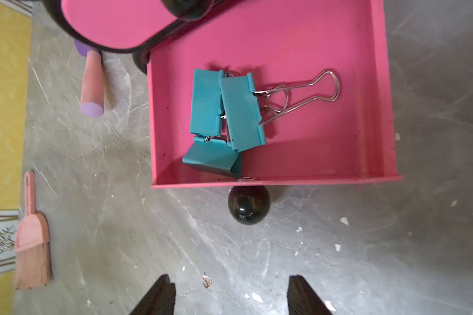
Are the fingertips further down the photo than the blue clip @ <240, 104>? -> yes
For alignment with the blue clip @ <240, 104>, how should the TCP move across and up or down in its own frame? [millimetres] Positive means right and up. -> 9, 53
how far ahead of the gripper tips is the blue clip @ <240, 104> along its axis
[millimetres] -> 98
